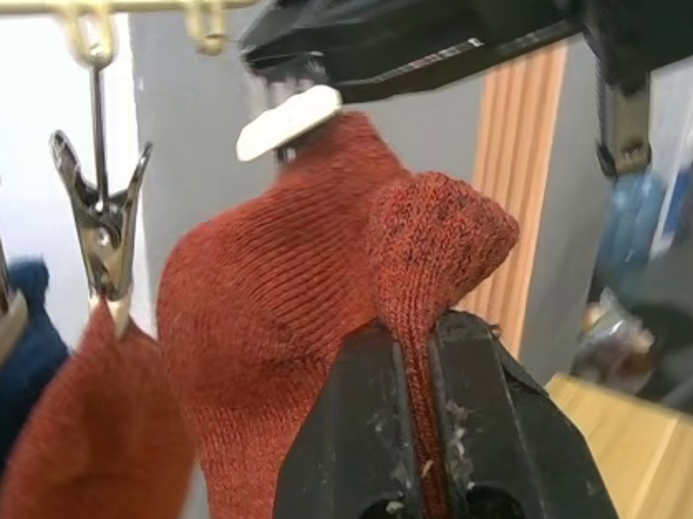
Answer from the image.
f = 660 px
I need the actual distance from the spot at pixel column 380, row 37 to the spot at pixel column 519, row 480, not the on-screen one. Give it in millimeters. 97 millimeters
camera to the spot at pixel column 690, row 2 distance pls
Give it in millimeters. 124 millimeters
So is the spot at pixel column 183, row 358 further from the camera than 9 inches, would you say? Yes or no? No
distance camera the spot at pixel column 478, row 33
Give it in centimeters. 13.5 centimeters
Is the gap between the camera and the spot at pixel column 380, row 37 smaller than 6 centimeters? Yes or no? No
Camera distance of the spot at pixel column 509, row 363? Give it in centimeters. 8.3 centimeters
